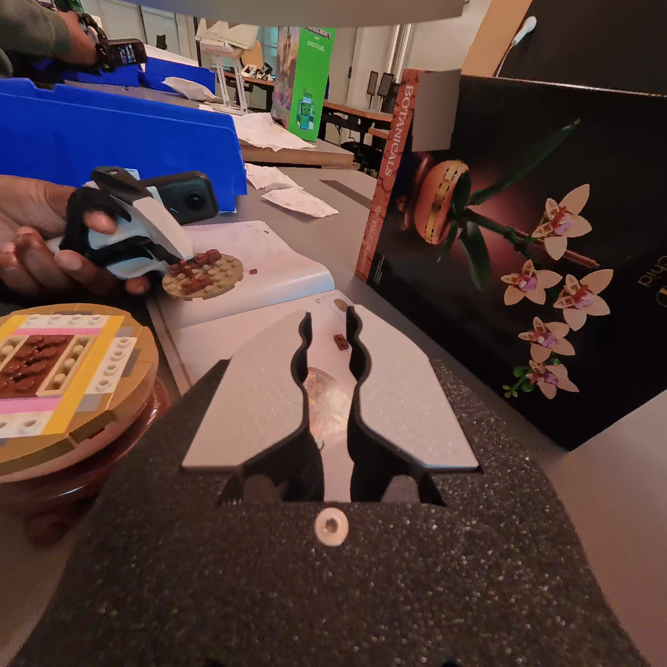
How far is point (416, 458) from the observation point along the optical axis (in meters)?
0.064

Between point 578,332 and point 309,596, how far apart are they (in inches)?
8.33

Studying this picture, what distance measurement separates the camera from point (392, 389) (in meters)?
0.083

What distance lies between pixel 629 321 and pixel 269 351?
19.7 cm

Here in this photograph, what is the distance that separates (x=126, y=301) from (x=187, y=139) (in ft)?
0.736

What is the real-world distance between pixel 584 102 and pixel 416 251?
0.135 metres

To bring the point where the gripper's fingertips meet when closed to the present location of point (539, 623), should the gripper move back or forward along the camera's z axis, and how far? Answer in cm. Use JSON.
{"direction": "back", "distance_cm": 10.4}

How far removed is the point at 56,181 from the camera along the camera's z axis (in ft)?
1.087

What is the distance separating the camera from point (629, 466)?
20.3 cm

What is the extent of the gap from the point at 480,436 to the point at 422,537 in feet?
0.104

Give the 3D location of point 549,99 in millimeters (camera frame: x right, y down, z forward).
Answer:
(123, -134, 160)

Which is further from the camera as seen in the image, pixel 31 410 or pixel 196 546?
pixel 31 410

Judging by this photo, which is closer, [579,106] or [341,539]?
[341,539]

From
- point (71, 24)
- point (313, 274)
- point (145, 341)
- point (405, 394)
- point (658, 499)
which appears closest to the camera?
point (405, 394)

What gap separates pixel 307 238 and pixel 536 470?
39.2cm

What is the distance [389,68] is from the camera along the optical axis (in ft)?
15.708

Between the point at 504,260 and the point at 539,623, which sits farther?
the point at 504,260

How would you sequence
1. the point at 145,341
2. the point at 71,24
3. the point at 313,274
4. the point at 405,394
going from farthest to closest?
the point at 71,24
the point at 313,274
the point at 145,341
the point at 405,394

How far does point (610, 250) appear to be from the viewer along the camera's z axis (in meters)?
0.155

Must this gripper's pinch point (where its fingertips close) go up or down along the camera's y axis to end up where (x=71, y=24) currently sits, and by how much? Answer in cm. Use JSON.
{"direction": "up", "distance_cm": 65.8}

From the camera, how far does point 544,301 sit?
18.7cm

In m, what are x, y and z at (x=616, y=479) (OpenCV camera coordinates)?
(0.195, 0.101, 0.193)

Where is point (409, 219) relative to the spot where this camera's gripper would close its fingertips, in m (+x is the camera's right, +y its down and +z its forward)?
(0.072, -0.096, 0.116)

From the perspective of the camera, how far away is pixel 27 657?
0.039 m

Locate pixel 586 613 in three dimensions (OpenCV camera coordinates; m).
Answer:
(0.039, 0.043, 0.043)

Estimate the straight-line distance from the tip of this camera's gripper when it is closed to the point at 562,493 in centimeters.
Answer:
18.9

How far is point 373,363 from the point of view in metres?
0.092
